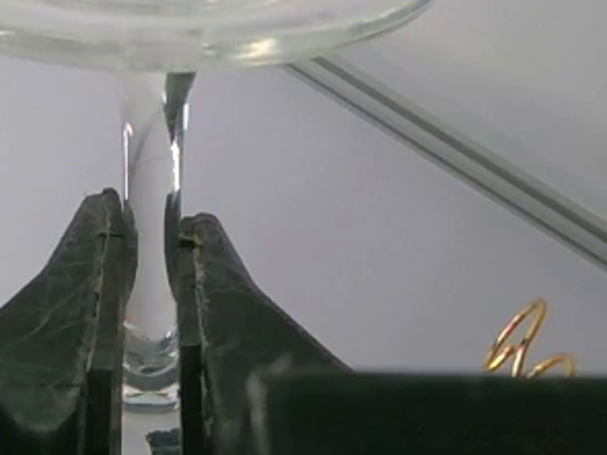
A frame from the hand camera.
Along the viewing direction, how far away is point (x=83, y=283)?
[a] 5.6 centimeters
[b] 10.6 centimeters
[c] 3.0 centimeters
[b] 10.6 centimeters
Along the viewing direction, how far away is point (x=297, y=81)?
[a] 181.8 centimeters
[b] 44.5 centimeters
[c] 89.9 centimeters
[c] 89.9 centimeters
Along the viewing direction, how far away is point (x=470, y=231)?
[a] 87.8 centimeters
[b] 47.2 centimeters
[a] 87.8 centimeters
Along the viewing direction, how far away is point (x=110, y=178)?
[a] 20.8 centimeters
[b] 83.2 centimeters
[c] 41.6 centimeters
[b] 83.2 centimeters
Along the viewing direction, how far away is point (x=118, y=268)?
[a] 11.9 centimeters
[b] 23.7 centimeters
[a] 11.9 centimeters
Along the viewing direction, how far away is point (x=585, y=122)?
[a] 38.5 centimeters
[b] 77.1 centimeters
[c] 9.6 centimeters
[d] 19.2 centimeters
[b] 77.1 centimeters
Along the viewing direction, how far away is point (x=381, y=330)?
[a] 172.2 centimeters
[b] 247.1 centimeters
[c] 83.6 centimeters
[d] 119.9 centimeters
[c] 83.6 centimeters
